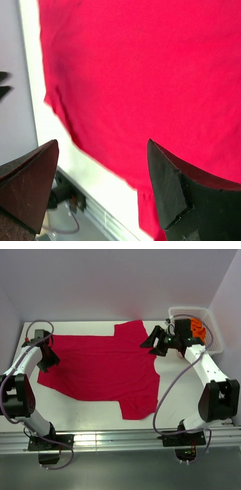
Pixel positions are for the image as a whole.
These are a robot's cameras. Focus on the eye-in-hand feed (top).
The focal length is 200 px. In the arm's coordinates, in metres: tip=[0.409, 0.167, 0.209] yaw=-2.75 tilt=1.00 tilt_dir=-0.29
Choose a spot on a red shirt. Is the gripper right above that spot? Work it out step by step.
Red shirt: pixel (155, 65)
Spot straight below the gripper: (216, 105)
Gap right in the image ≈ -0.103 m
Gap up in the image ≈ 0.046 m
Image right, in the arm's axes = (cos(yaw), sin(yaw)) = (cos(-2.75), sin(-2.75)) = (-0.924, -0.382)
Image up, in the arm's axes = (-sin(yaw), cos(yaw)) = (0.382, -0.924)
Move = gap right × image right + gap up × image up = -0.103 × (-0.924, -0.382) + 0.046 × (0.382, -0.924) = (0.113, -0.003) m
Target = tip + move = (0.409, 0.167) + (0.113, -0.003) = (0.522, 0.164) m
Length of the move = √(0.113² + (-0.003)²) = 0.113 m
Lined up (within 0.02 m)? 0.113 ≥ 0.02, so no
